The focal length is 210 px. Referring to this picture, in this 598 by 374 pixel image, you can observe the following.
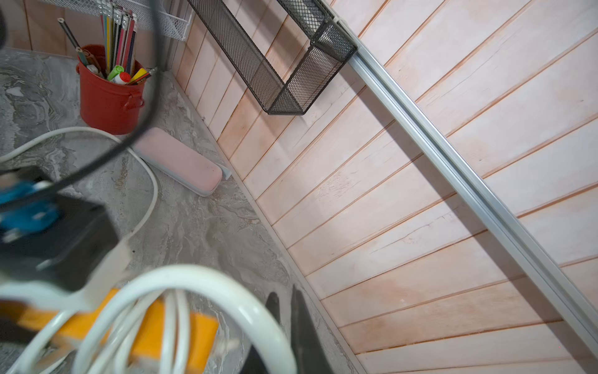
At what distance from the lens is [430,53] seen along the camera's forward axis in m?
0.30

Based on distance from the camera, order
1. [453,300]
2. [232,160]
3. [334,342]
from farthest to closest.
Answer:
[232,160] > [334,342] > [453,300]

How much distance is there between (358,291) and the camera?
0.46m

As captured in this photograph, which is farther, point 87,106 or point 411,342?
point 411,342

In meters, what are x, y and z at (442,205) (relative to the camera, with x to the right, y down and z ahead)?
(0.255, 0.033, 0.341)

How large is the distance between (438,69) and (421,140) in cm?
10.0

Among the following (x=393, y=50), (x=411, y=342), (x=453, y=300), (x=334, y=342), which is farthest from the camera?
(x=334, y=342)

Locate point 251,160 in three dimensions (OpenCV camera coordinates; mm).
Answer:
(-95, -59, 552)

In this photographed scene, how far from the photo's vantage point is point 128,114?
0.40 meters

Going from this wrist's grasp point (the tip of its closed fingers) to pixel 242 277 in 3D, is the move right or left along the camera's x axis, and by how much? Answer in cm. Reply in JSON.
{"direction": "left", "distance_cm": 9.0}

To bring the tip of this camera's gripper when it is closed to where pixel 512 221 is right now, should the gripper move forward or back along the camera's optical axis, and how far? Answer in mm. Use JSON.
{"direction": "forward", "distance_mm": 169}

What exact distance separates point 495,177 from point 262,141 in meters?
0.43

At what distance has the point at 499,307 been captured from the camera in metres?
0.33

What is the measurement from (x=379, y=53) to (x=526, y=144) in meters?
0.23

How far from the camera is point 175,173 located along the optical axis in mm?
419

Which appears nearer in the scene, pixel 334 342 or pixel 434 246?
pixel 434 246

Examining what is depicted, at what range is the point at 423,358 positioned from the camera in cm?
40.0

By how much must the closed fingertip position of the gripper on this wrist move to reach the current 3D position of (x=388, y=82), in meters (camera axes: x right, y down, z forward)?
(0.147, -0.189, 0.208)

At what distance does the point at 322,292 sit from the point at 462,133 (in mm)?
415

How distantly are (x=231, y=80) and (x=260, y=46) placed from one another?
4.48 inches

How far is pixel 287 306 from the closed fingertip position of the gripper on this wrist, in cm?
39.0

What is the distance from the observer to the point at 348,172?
0.42 metres

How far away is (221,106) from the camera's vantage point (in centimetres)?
56.7

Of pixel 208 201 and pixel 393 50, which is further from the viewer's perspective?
pixel 208 201

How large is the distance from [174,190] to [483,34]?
546 mm

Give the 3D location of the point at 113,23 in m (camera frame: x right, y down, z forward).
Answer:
(-0.278, -0.241, 0.335)

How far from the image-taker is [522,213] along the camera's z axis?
0.29m
